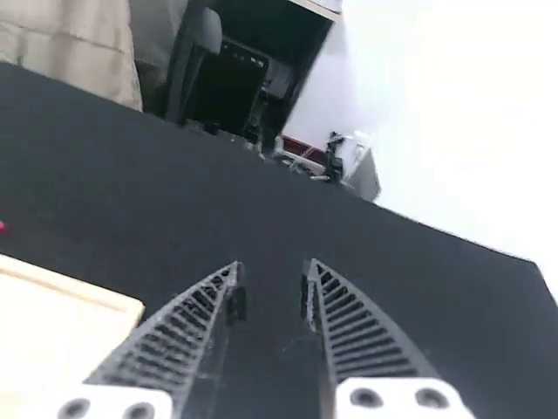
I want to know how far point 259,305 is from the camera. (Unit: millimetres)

346mm

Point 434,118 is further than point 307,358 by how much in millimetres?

780mm

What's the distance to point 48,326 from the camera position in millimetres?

276mm

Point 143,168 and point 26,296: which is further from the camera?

point 143,168

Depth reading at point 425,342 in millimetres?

390mm

